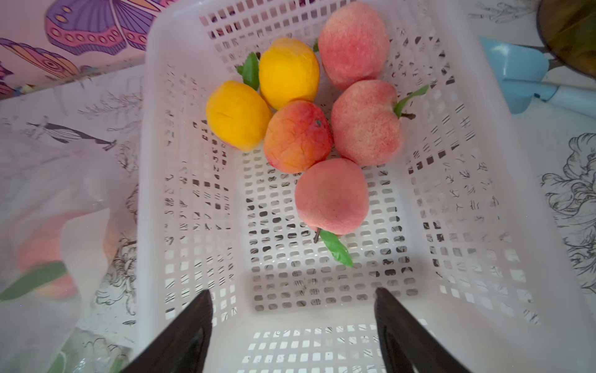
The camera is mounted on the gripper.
Input: Given the gripper's current pointing direction, how far ahead of the fingertips is the white slotted basket at column 145, row 168? Tell me briefly.
Output: 103 mm in the pointing direction.
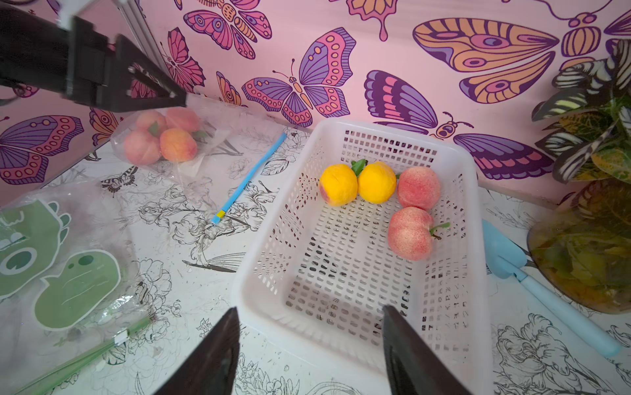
Input: Given the gripper's current pointing direction, how far ahead of the fingertips is the green-zipper bag at column 78, row 287? Tell me briefly.
Output: 178 mm in the pointing direction.
